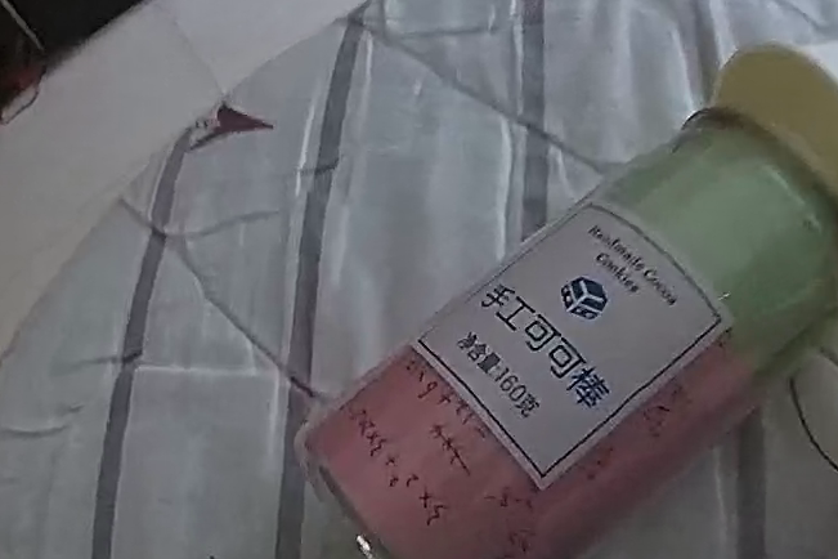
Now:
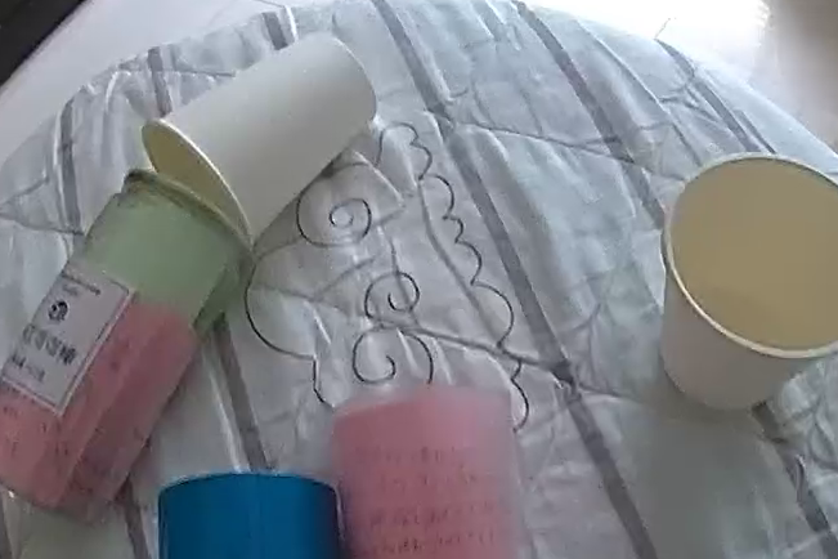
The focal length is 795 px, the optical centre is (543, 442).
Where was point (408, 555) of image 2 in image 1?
out of view
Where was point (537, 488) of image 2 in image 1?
out of view
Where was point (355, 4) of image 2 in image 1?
out of view
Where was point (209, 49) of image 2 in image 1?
out of view
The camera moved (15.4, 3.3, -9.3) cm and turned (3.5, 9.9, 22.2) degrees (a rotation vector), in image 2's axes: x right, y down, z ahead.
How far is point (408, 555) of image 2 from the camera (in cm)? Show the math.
Same point in image 1: out of view, so can't triangulate
Depth by eye ≈ 25.0 cm
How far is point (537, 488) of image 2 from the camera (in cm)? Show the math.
Same point in image 1: out of view, so can't triangulate
Depth by eye ≈ 30.8 cm
